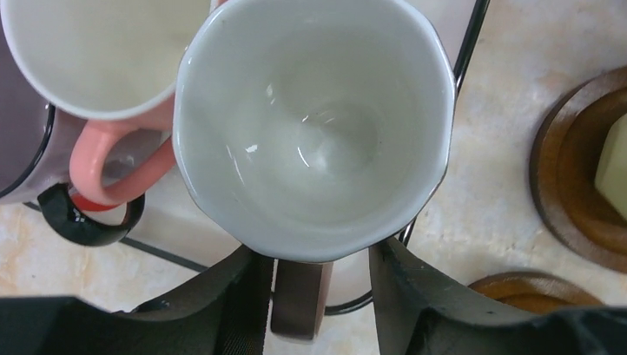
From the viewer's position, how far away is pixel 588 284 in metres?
0.199

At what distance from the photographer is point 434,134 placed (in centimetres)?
10.1

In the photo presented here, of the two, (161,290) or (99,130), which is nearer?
(99,130)

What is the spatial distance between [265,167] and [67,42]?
97 millimetres

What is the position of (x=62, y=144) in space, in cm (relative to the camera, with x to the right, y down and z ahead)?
(-10.3, -1.4, 15.6)

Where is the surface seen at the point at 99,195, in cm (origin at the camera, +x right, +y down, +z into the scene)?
(-8.7, 0.7, 15.3)

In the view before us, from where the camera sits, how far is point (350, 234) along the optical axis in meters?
0.107

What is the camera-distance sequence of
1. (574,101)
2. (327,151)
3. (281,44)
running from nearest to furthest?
1. (281,44)
2. (327,151)
3. (574,101)

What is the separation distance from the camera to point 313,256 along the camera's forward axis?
10.3 centimetres

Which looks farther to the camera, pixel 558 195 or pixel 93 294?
pixel 93 294

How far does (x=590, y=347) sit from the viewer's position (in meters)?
0.032

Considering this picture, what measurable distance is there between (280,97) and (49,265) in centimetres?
22.5

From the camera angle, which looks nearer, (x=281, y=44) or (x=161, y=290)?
(x=281, y=44)

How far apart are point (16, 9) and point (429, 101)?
0.478 ft

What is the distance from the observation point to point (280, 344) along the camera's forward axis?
0.229 metres

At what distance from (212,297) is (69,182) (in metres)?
0.126

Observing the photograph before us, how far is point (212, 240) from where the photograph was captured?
0.233 metres

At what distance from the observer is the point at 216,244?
0.232 meters

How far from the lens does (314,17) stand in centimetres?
11.7

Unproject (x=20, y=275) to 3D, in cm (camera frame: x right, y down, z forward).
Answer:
(-20.2, 6.8, 25.9)

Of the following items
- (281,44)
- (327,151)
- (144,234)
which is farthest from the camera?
(144,234)

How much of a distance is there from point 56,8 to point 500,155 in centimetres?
21.8

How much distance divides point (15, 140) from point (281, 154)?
18.3cm
